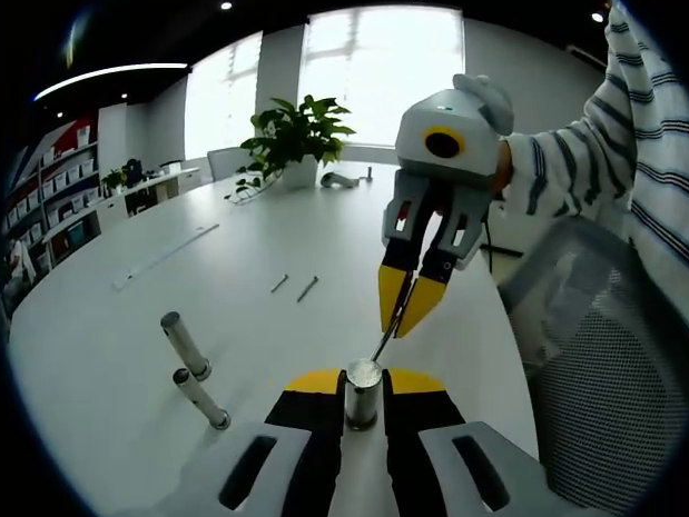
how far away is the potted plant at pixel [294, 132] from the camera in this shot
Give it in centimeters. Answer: 72.8 centimeters
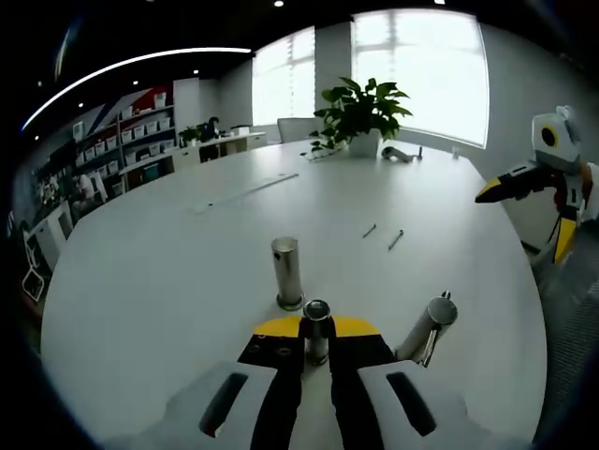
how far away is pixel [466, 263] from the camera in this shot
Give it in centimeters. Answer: 20.1 centimeters
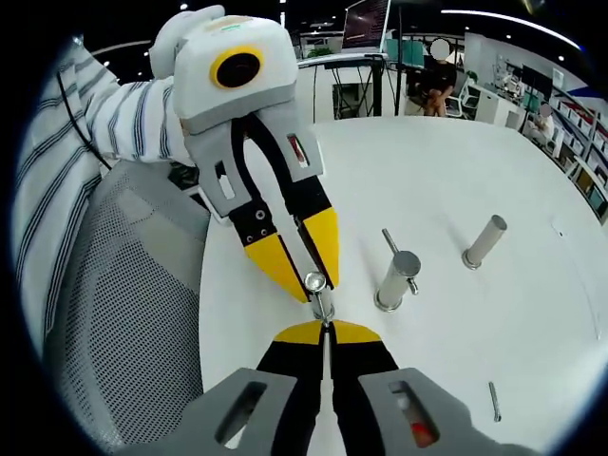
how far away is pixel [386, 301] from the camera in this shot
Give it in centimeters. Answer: 14.9 centimeters
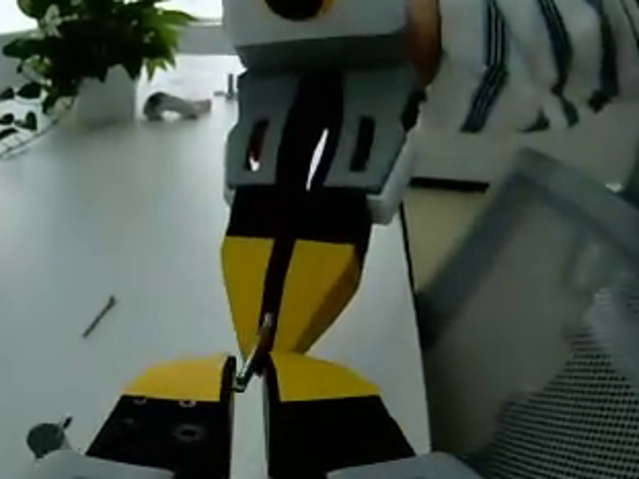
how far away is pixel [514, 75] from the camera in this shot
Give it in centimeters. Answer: 23.5 centimeters
